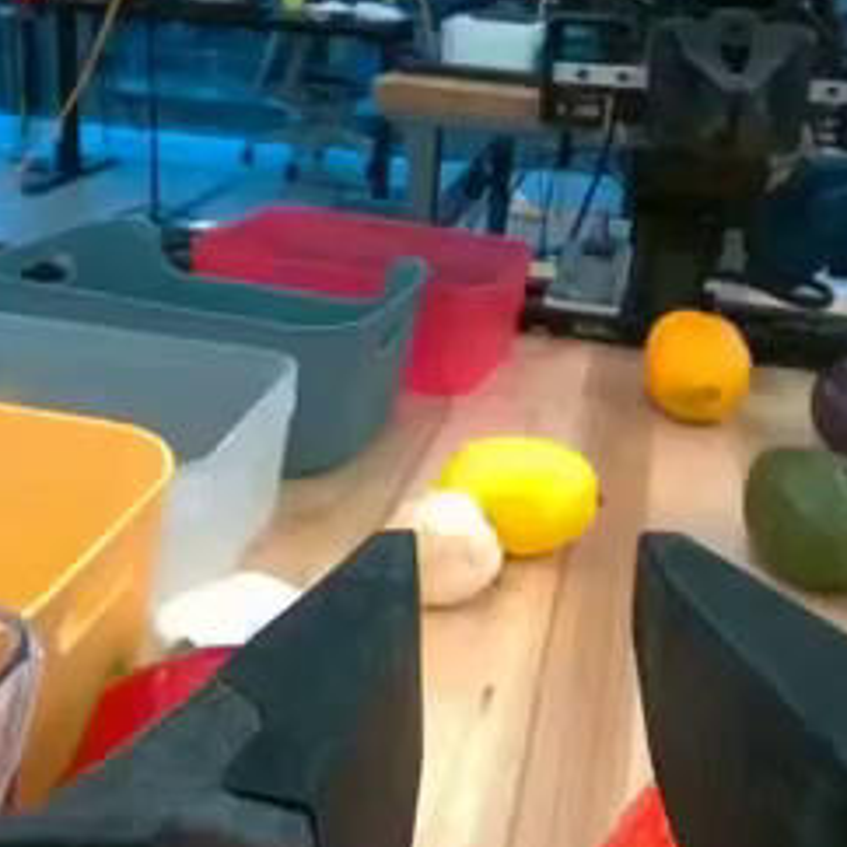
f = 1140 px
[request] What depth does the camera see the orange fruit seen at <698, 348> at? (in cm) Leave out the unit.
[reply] 62.3
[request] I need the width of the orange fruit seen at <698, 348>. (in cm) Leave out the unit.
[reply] 5.7
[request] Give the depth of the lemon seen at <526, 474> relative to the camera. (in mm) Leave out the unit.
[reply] 467
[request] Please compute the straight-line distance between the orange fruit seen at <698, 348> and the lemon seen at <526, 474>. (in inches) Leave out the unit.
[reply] 7.8
